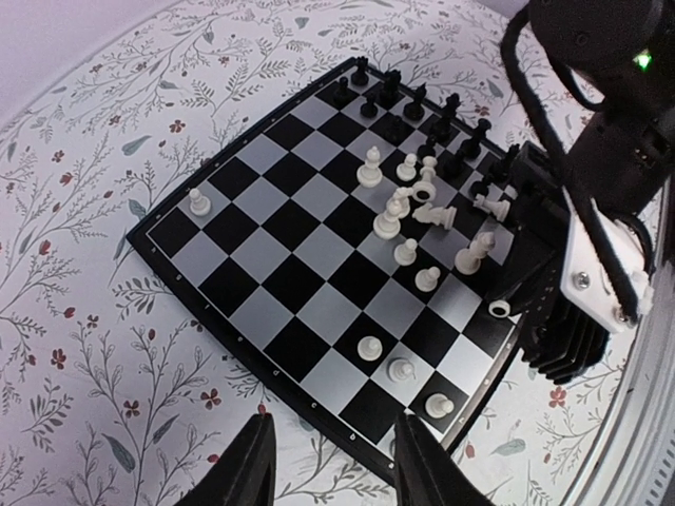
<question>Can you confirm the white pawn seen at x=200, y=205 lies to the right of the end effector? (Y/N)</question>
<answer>N</answer>
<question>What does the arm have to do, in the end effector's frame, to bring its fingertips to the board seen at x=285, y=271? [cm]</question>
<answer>It's 3.4 cm to the left, 3.2 cm down and 15.0 cm forward.</answer>
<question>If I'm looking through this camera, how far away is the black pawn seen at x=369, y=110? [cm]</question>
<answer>I'd say 30.2 cm.</answer>
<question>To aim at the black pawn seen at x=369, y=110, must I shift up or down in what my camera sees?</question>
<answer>Up in the wrist-cam view.</answer>
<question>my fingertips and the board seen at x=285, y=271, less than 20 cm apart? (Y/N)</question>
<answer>Y</answer>
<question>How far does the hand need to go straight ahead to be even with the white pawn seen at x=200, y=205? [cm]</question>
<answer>Looks like 17.7 cm.</answer>
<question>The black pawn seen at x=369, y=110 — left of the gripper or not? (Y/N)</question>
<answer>N</answer>
